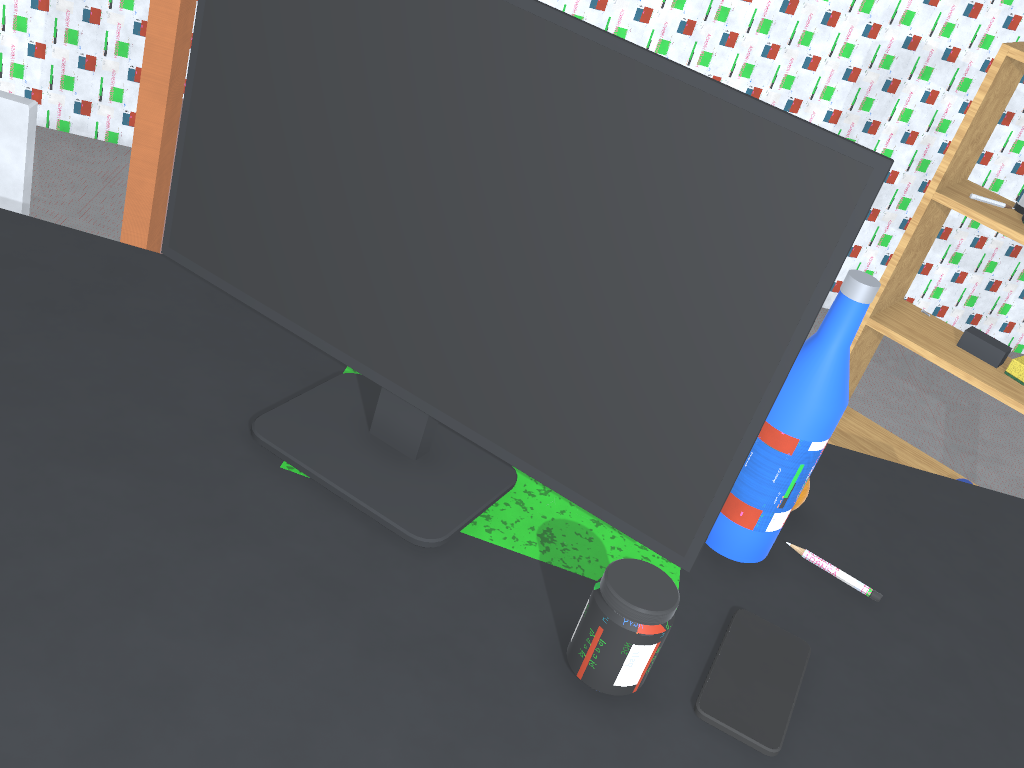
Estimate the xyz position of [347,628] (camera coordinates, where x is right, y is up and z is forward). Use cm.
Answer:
(-12.8, -19.0, 88.1)

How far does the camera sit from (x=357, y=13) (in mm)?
928

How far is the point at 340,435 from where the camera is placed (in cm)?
107.1

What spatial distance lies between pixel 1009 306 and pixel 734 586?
373.3 centimetres

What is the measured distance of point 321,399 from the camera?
1.112m

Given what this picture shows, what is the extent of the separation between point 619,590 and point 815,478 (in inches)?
19.52

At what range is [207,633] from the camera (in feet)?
2.744

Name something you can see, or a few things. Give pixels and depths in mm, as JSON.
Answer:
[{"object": "pencil", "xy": [837, 573], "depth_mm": 1127}, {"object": "bottle", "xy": [794, 430], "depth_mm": 1027}]

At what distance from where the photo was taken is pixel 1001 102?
7.936 feet

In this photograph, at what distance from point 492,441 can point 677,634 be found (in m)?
0.233

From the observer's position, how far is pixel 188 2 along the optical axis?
221.3 cm

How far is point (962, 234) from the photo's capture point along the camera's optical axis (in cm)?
416.4

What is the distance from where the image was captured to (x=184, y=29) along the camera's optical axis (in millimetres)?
2239

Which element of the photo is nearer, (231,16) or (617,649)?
(617,649)

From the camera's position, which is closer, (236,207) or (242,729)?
(242,729)

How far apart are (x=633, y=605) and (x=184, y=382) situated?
497 mm

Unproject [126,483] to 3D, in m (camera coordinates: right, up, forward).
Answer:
(-0.322, -0.083, 0.946)

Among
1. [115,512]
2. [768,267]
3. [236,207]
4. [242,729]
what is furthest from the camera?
[236,207]
